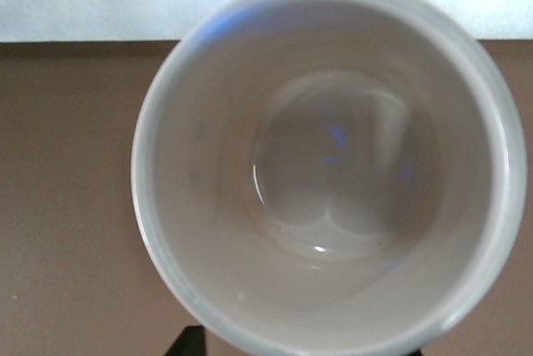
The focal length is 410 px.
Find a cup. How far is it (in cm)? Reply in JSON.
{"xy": [330, 152], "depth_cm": 17.8}
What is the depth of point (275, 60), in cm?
14.9
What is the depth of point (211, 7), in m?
0.175
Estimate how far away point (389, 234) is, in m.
0.179
